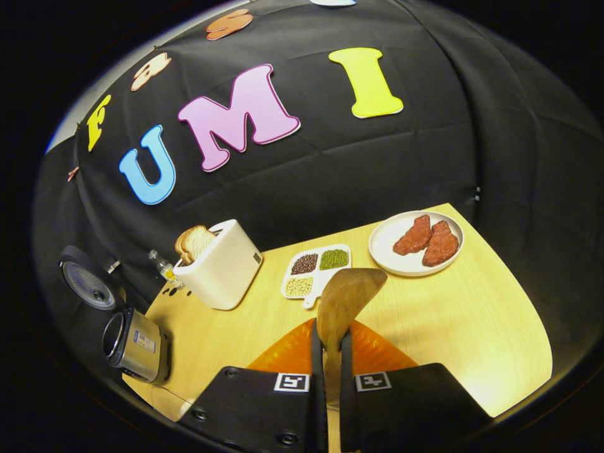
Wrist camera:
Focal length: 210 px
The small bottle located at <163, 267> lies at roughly 591 mm from the camera.
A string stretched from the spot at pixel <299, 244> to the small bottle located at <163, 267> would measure 514 mm.
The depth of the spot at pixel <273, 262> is 544 mm.
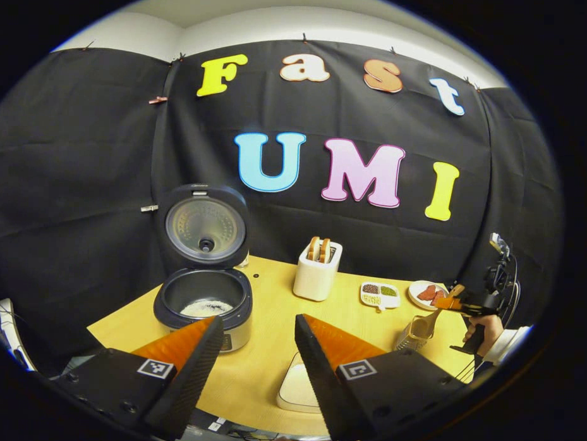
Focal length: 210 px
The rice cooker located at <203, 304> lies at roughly 474 mm from the camera.
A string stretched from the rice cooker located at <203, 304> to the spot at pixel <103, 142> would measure 949 mm.
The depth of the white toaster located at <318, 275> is 627 mm.
